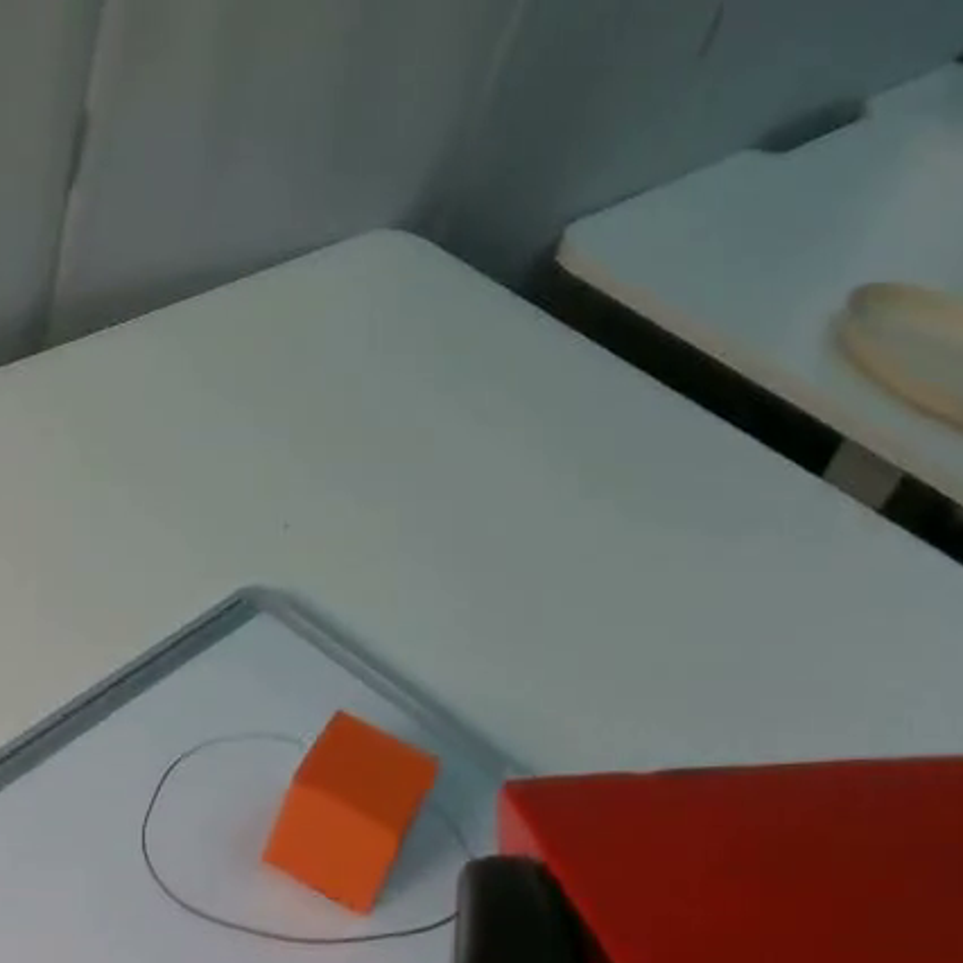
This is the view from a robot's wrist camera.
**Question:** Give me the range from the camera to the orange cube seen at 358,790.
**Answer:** 548 mm

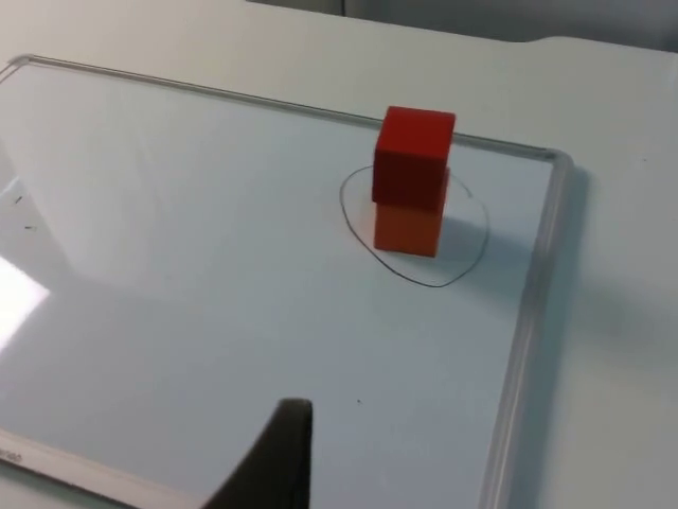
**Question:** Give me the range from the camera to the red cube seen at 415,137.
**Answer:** 432 mm

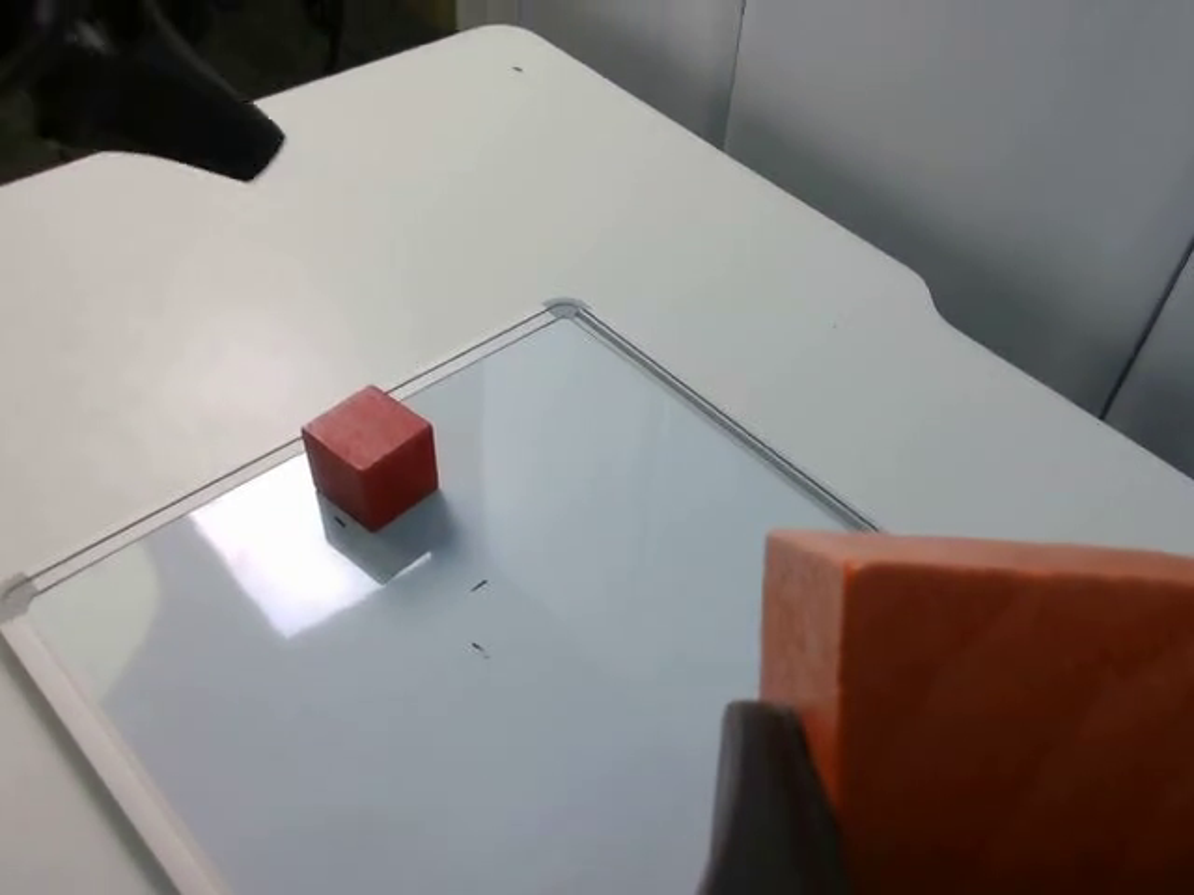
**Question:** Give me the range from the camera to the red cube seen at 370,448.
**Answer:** 594 mm

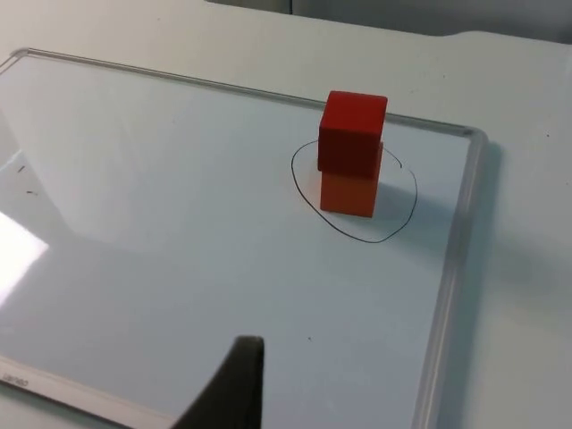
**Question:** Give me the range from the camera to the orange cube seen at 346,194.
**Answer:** 480 mm

